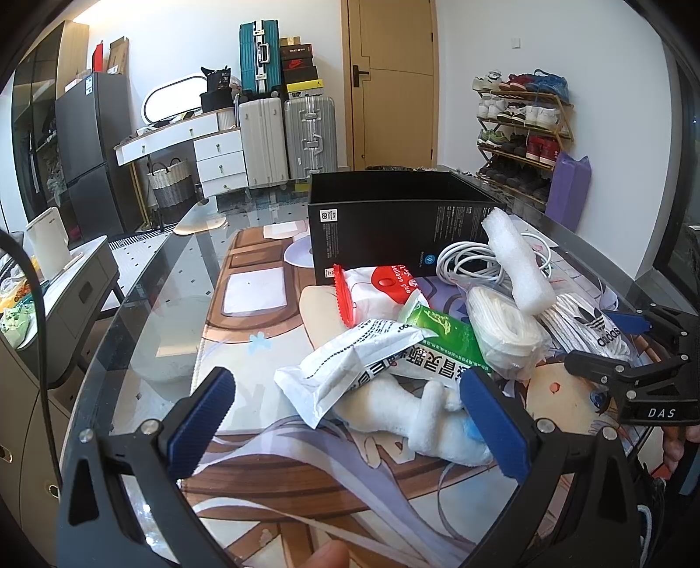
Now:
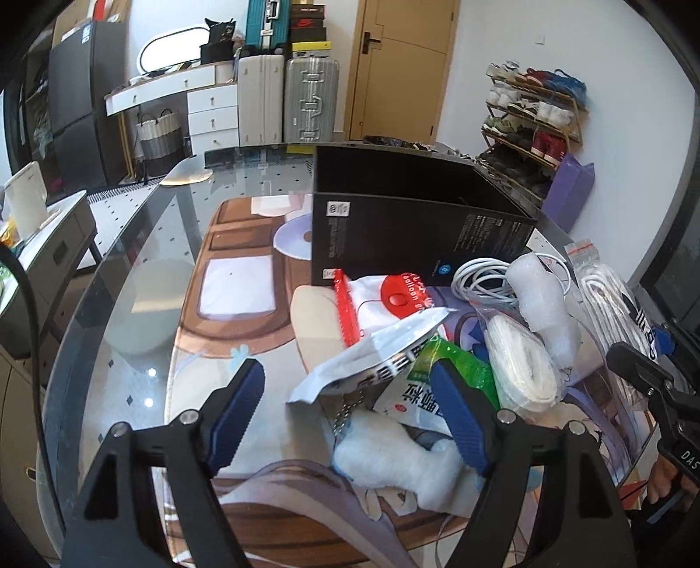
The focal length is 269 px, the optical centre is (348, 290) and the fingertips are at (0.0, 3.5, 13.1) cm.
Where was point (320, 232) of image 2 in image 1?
[318, 238]
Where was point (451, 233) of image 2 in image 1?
[429, 225]
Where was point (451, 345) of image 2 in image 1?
[432, 310]
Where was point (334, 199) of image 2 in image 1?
[324, 208]
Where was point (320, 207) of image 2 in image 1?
[314, 216]
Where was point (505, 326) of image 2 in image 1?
[482, 293]
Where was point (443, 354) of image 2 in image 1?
[425, 317]
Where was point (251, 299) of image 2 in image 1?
[266, 299]
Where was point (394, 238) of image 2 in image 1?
[379, 235]
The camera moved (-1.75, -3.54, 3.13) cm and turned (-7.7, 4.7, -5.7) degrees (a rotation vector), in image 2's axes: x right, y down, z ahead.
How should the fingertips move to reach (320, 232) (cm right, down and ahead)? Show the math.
In image 1: (318, 238)
Lens distortion: small
Corrected for the turn = (318, 238) rotated by (7.7, -4.7, 5.7) degrees = (301, 194)
Parallax in y = 194 - 232 = -38 px
Pixels from centre = 194 - 290 = -96 px
Depth = (focal length * move down - pixels from centre * move ahead) / parallax = (269 * (-3.54) - (-96) * 3.13) / (-38) = (-952.26 - (-300.48)) / (-38) = -651.78 / (-38) = 17.2 cm
Right of the camera = (x - centre x) * depth / focal length = (320 - 348) * 17.2 / 269 = -1.8 cm
Down from the camera = (y - centre y) * depth / focal length = (232 - 290) * 17.2 / 269 = -3.7 cm
From the fingertips = (right, down, depth) - fingertips = (-1.8, -3.7, 17.2) - (0.0, 3.5, 13.1) = (-1.8, -7.2, 4.1) cm
Is that point where the fingertips would close? no
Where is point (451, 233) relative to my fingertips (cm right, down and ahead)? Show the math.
In image 1: (429, 225)
Lens distortion: small
Corrected for the turn = (429, 225) rotated by (7.7, -4.7, 5.7) degrees = (416, 195)
Parallax in y = 195 - 233 = -38 px
Pixels from centre = 195 - 290 = -95 px
Depth = (focal length * move down - pixels from centre * move ahead) / parallax = (269 * (-3.54) - (-95) * 3.13) / (-38) = (-952.26 - (-297.35)) / (-38) = -654.91 / (-38) = 17.2 cm
Right of the camera ≈ 7.0 cm
Down from the camera ≈ -3.9 cm
From the fingertips = (right, down, depth) - fingertips = (7.0, -3.9, 17.2) - (0.0, 3.5, 13.1) = (7.0, -7.4, 4.1) cm
Is that point where the fingertips would close? no
